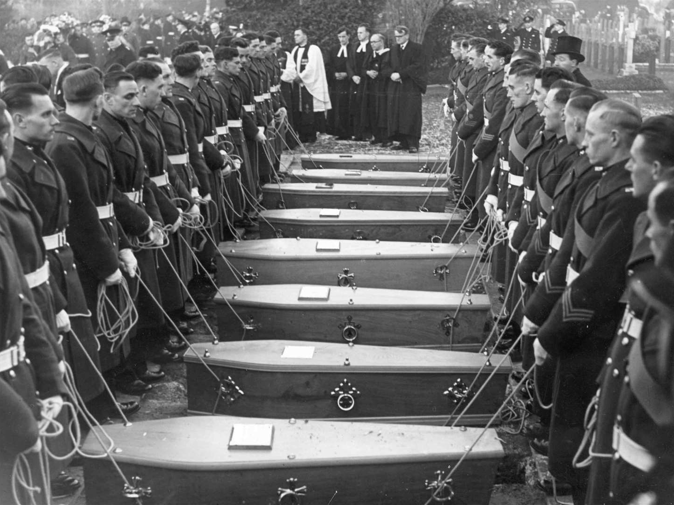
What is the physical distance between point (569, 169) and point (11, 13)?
41.3 feet

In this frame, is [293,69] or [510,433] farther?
[293,69]

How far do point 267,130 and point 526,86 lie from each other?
179 inches

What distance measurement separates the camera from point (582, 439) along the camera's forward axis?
3.35m

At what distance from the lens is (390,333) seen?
4.95 metres

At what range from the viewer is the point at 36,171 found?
11.3 feet

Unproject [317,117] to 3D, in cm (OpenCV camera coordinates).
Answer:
(-30, -202, 1359)

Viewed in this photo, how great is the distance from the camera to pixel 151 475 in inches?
130

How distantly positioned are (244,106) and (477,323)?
4.30 meters

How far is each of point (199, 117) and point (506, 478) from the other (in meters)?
3.55

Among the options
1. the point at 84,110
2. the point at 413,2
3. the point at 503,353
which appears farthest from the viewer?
the point at 413,2

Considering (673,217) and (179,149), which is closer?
(673,217)

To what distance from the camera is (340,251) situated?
582 centimetres

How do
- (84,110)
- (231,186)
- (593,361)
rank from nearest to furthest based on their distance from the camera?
(593,361) → (84,110) → (231,186)

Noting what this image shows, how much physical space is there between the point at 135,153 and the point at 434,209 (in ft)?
11.6

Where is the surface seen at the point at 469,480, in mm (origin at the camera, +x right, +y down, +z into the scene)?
(498, 858, 3408)

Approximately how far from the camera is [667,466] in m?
2.34

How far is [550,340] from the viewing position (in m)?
3.40

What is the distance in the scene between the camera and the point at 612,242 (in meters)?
3.12

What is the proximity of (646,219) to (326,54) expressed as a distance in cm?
1137

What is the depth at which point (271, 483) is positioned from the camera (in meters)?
3.26

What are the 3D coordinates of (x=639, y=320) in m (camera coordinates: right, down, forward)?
(0.87, 0.20, 2.61)
